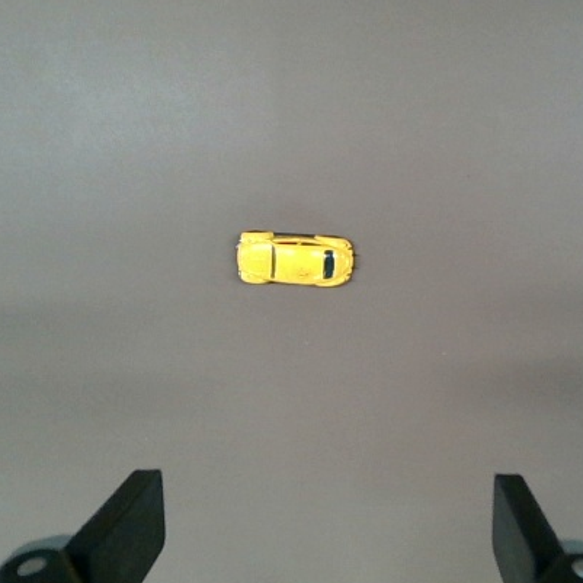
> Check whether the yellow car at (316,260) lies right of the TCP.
no
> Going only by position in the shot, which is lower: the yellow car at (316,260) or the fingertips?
the fingertips
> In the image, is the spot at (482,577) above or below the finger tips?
below
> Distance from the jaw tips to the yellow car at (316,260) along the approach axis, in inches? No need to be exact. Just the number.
13
